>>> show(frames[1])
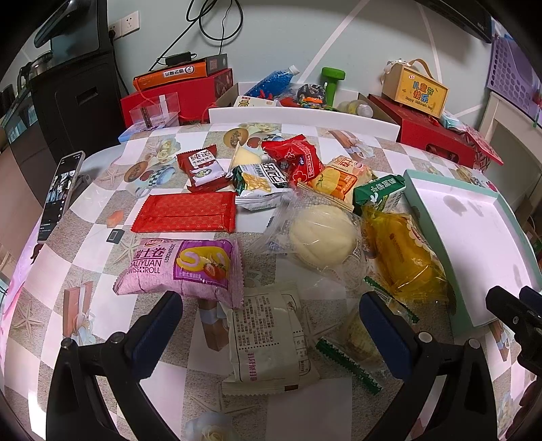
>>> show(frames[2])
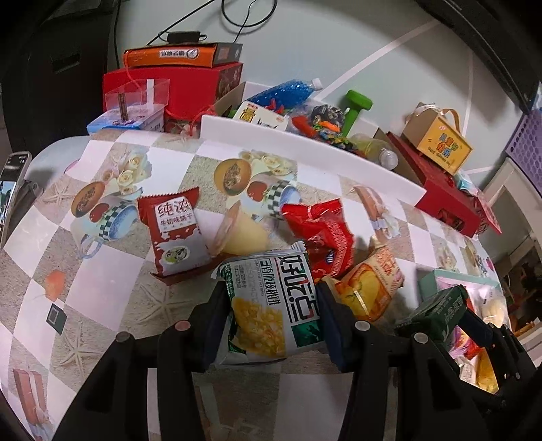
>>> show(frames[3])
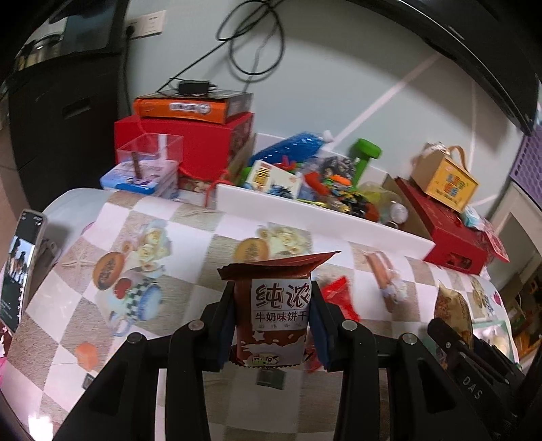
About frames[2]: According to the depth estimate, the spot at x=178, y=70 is 0.280 m from the camera.
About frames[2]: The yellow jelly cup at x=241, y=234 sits 0.152 m from the camera.
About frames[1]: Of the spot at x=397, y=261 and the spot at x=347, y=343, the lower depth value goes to the spot at x=347, y=343.
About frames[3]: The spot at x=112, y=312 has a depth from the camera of 0.157 m.
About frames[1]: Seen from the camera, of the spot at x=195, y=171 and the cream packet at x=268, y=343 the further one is the spot at x=195, y=171.
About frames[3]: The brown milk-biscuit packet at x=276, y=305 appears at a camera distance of 0.094 m.
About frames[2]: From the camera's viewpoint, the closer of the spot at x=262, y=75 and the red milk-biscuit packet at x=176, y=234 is the red milk-biscuit packet at x=176, y=234.
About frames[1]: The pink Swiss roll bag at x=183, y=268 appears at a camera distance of 0.135 m.
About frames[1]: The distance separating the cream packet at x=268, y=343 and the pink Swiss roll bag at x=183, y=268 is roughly 0.076 m.
